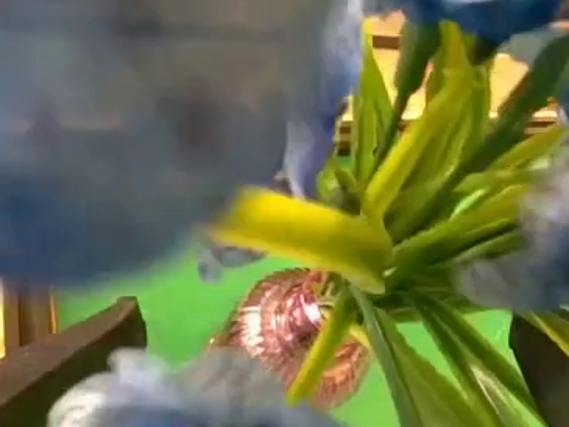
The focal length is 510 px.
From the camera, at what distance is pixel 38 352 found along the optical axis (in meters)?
0.076

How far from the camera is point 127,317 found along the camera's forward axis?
0.099 meters

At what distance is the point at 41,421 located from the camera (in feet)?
0.225

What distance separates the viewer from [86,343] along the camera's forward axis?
8.3 centimetres
